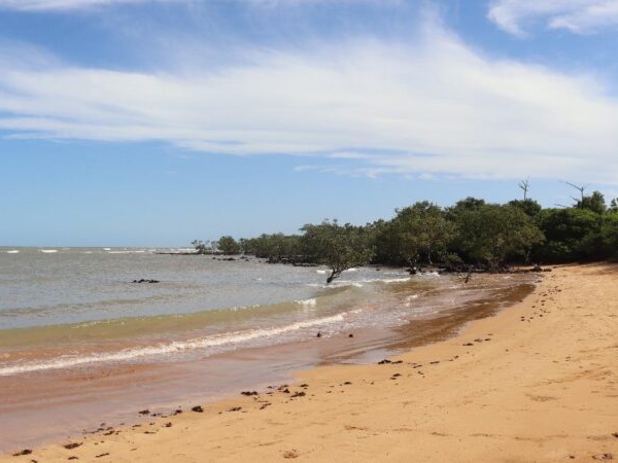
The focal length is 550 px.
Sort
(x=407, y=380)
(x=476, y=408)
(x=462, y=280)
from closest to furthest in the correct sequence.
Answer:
(x=476, y=408) < (x=407, y=380) < (x=462, y=280)

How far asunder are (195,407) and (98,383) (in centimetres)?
373

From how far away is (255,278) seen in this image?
57.2m

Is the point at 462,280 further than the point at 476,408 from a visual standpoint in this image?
Yes

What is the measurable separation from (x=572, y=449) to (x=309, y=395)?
17.2ft

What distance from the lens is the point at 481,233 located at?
5093cm

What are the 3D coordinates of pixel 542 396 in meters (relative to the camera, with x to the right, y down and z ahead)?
(3.33, 2.36, 7.95)

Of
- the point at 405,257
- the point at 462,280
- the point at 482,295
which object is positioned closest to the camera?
the point at 482,295

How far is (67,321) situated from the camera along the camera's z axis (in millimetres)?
23270

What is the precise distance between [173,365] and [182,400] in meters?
3.72

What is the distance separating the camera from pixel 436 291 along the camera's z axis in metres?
35.8

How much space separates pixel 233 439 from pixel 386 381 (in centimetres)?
429

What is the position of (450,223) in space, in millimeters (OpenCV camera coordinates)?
(16299, -881, 63940)

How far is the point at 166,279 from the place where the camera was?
56.4 m

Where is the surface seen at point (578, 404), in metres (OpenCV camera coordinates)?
(3.52, 2.27, 7.28)

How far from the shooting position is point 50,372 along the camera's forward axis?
525 inches

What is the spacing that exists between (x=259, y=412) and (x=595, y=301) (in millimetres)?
17488

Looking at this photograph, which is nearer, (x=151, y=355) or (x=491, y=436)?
(x=491, y=436)

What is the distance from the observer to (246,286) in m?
45.7

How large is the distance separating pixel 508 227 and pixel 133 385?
42792mm

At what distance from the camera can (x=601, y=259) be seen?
181ft

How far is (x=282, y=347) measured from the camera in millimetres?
16693

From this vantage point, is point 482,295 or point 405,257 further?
point 405,257
